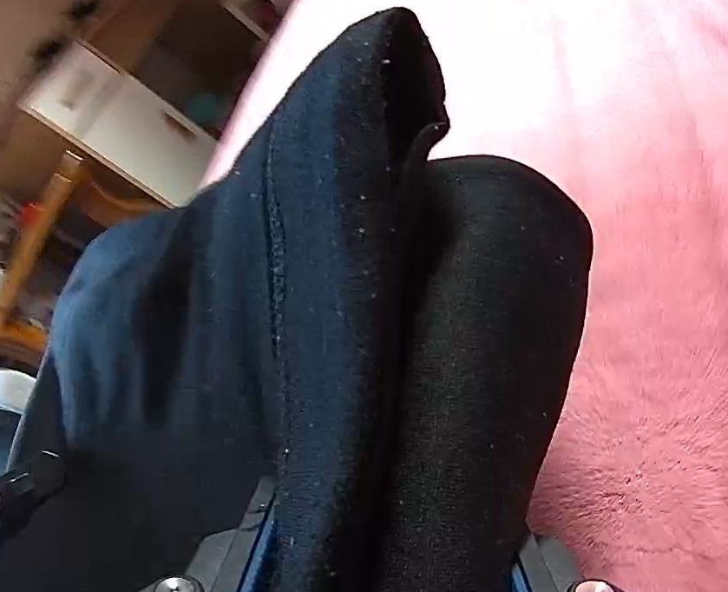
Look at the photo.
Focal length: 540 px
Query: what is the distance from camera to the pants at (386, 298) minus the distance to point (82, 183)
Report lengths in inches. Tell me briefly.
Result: Looks like -43.2 inches.
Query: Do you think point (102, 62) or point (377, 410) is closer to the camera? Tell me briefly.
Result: Point (377, 410).
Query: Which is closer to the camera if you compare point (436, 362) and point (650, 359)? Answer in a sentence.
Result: That's point (436, 362).
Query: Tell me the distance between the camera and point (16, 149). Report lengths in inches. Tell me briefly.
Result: Depth: 50.6 inches.
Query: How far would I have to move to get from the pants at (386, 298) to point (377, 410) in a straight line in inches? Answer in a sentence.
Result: It comes to 0.8 inches.
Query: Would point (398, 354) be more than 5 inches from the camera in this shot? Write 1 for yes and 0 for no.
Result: 0
